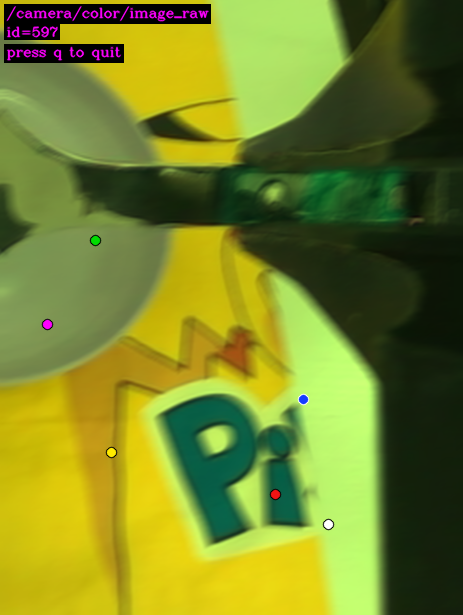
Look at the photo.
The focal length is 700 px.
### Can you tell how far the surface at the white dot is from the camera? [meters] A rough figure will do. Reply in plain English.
Roughly 0.37 metres.

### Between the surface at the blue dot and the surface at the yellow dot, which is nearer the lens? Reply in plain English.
The surface at the yellow dot.

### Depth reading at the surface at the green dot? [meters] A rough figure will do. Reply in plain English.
Estimated at 0.36 metres.

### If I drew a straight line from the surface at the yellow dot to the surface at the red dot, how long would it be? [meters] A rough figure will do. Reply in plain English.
Around 0.09 metres.

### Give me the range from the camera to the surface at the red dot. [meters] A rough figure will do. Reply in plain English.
Maybe 0.36 metres.

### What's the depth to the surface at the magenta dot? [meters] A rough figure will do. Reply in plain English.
0.33 metres or so.

